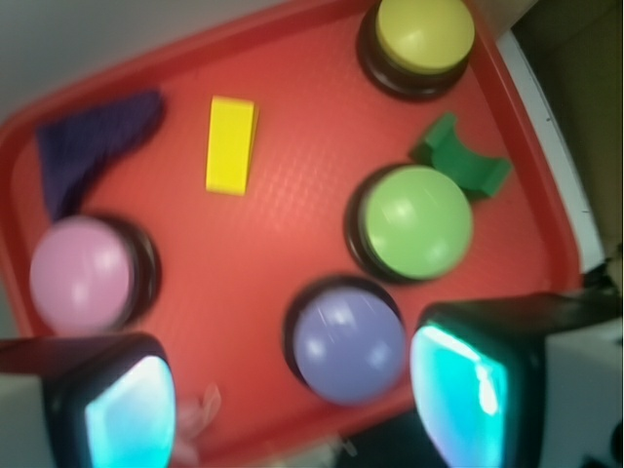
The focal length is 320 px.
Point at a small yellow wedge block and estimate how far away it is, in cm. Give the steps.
Position in the image: (231, 143)
Endpoints: (225, 193), (235, 100)
Apparent size = √((235 - 225)² + (193 - 100)²) = 94 px
Actual size ≈ 6.4 cm
Distance from the camera = focal length × actual size / apparent size = 320 × 6.4 / 94 = 21.8 cm
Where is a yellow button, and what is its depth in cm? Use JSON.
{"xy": [424, 33], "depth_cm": 20.6}
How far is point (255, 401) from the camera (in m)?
0.228
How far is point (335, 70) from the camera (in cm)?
24.3
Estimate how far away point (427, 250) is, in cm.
20.6
